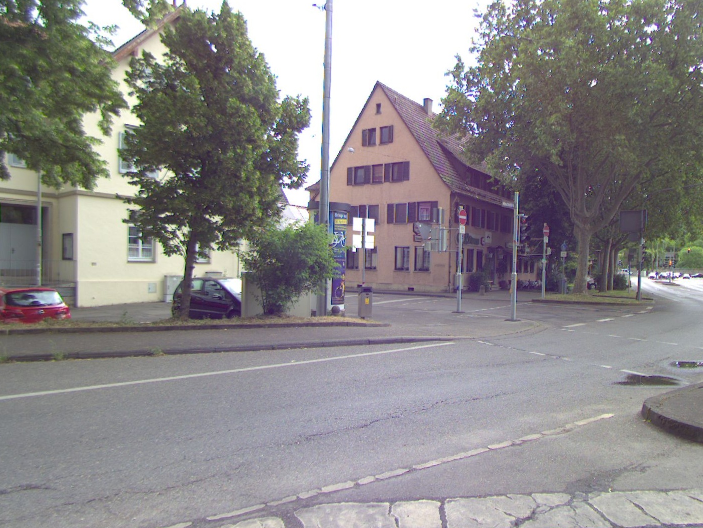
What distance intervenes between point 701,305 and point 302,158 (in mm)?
21158

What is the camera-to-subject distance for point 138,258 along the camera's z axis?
76.3 ft

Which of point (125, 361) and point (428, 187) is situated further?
point (428, 187)

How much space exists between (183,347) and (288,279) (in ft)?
13.4

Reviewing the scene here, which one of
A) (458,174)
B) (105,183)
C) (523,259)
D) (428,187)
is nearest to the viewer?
(105,183)

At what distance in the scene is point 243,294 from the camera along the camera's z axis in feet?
45.3

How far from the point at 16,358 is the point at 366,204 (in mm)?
29623

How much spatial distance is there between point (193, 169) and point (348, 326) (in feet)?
17.0

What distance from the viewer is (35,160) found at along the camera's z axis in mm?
14134

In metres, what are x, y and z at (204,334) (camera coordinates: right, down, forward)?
(-2.70, 1.27, 9.35)

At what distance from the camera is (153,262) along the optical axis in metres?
23.7

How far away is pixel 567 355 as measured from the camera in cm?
859

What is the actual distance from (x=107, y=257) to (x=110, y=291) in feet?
4.72

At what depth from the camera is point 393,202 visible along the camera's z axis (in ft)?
114

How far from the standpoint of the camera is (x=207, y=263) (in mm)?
25494

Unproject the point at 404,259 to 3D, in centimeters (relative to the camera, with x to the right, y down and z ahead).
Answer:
(379, -34, 3436)

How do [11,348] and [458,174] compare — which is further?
[458,174]

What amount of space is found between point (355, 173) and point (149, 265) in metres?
17.8

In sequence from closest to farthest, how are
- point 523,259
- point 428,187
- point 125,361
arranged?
point 125,361 → point 428,187 → point 523,259

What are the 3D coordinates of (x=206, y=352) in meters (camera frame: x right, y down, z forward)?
(-2.41, 1.43, 8.50)

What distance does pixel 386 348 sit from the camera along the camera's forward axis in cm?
909

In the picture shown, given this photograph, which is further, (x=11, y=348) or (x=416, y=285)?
(x=416, y=285)

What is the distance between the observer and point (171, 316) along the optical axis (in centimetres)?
1183
